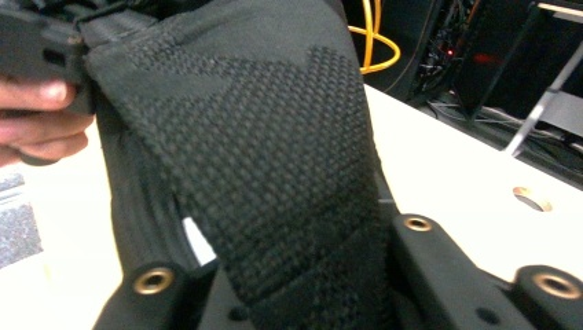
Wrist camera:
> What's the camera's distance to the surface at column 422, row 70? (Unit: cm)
Close to 178 centimeters.
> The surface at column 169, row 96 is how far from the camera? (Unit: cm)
About 6 centimeters from the camera.
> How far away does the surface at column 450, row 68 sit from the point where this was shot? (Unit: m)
1.94 meters, roughly.
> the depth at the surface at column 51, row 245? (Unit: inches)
The depth is 11 inches.
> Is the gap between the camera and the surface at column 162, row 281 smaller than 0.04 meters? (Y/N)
N
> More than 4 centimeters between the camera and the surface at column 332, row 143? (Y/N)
Y
